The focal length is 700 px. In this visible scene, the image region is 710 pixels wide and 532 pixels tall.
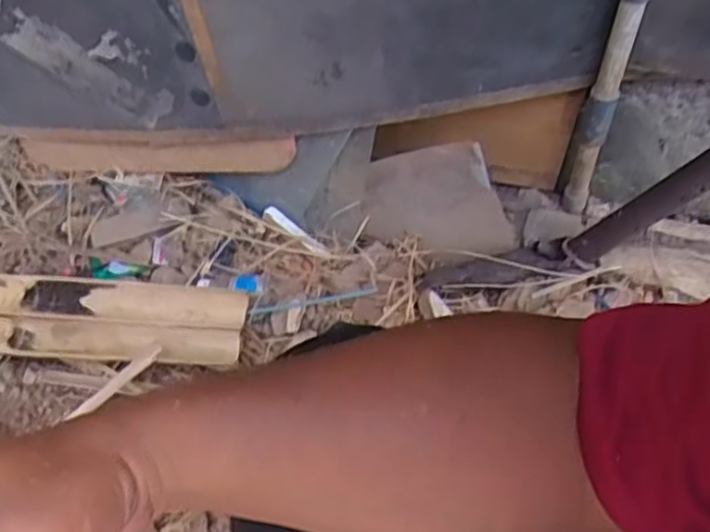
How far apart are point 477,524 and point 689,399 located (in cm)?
10.9

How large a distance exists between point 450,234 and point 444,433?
2.347 feet

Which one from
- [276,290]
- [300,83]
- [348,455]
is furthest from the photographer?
[276,290]

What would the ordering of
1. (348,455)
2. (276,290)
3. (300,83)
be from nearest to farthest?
1. (348,455)
2. (300,83)
3. (276,290)

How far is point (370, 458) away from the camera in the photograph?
310mm

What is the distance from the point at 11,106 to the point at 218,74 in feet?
1.25

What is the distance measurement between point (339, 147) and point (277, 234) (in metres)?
0.15

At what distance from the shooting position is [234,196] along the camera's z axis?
101.9 centimetres

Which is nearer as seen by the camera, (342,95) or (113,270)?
(342,95)

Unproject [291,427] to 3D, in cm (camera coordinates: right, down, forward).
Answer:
(-2.8, 7.2, 30.9)

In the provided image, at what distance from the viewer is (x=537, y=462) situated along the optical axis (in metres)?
0.33

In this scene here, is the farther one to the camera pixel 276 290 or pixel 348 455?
pixel 276 290

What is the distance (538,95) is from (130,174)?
0.61 m

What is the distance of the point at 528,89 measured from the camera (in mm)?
904

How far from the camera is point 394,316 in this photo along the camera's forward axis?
0.93 metres

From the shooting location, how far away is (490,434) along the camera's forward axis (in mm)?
318

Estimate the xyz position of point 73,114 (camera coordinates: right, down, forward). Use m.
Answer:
(-0.404, -0.217, 1.001)

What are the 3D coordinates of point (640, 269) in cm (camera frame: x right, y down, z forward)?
(41.0, 0.5, 100.1)

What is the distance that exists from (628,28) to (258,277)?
557 millimetres

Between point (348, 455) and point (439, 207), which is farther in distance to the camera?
point (439, 207)

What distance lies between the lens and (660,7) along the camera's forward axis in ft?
2.72

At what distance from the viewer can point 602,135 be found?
0.94 metres

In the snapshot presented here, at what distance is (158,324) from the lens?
34.89 inches
